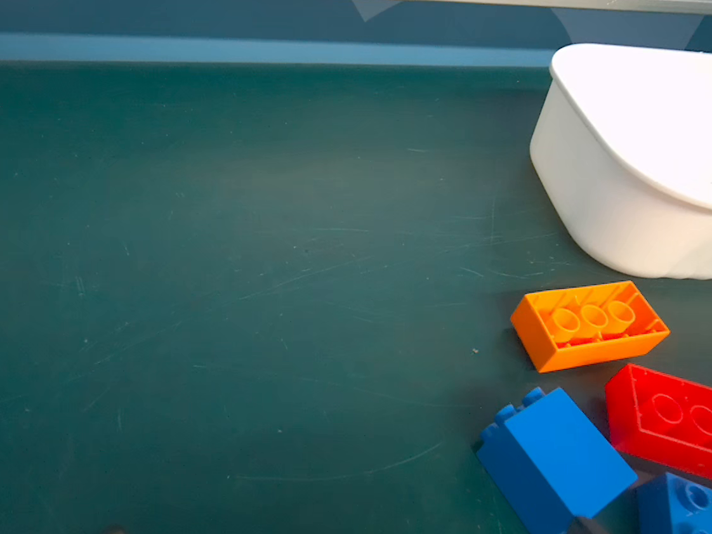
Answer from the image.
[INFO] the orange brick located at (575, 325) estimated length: 3 in.
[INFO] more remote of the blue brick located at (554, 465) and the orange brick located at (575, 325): The orange brick.
